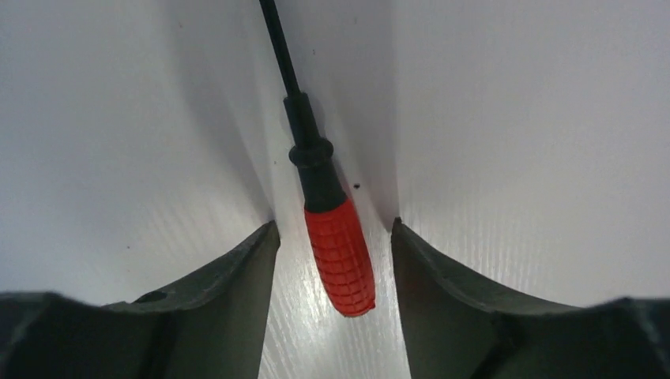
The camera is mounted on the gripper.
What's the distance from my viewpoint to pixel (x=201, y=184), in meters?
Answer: I'd estimate 0.141 meters.
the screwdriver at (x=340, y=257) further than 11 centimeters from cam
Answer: Yes.
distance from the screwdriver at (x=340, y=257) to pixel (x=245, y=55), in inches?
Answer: Close to 3.3 inches.
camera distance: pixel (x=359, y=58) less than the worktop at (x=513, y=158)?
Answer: Yes.
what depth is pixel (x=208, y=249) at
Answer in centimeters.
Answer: That's 15.9 centimeters.
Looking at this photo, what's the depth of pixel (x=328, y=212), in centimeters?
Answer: I'd estimate 13.4 centimeters.
